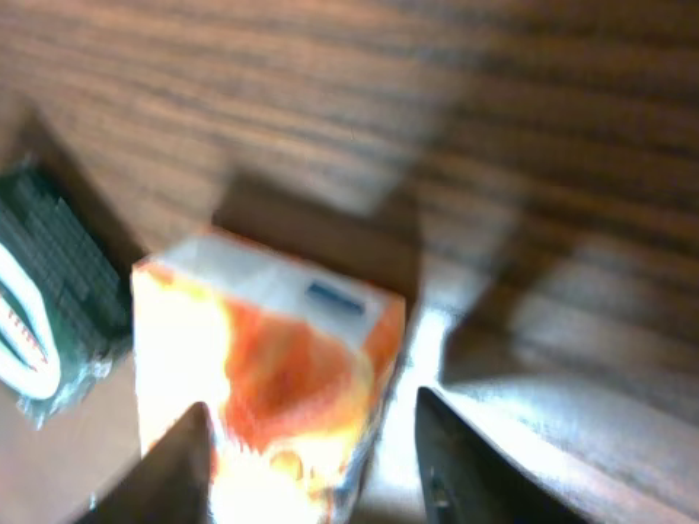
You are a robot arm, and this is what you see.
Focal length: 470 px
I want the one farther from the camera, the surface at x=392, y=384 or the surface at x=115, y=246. In terms of distance to the camera, between the surface at x=392, y=384 and the surface at x=115, y=246 the larger belongs to the surface at x=115, y=246.
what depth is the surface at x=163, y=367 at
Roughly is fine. The range from the camera to the surface at x=163, y=367 is 4in.
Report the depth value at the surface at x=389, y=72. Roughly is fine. Relative to the camera, the surface at x=389, y=72 sits at a depth of 3in.
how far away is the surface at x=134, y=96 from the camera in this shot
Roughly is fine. The surface at x=134, y=96 is at a depth of 4in.
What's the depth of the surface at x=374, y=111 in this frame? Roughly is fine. The surface at x=374, y=111 lies at roughly 3in from the camera.
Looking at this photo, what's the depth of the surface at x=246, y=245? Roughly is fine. From the viewpoint of this photo, the surface at x=246, y=245 is 4in away.
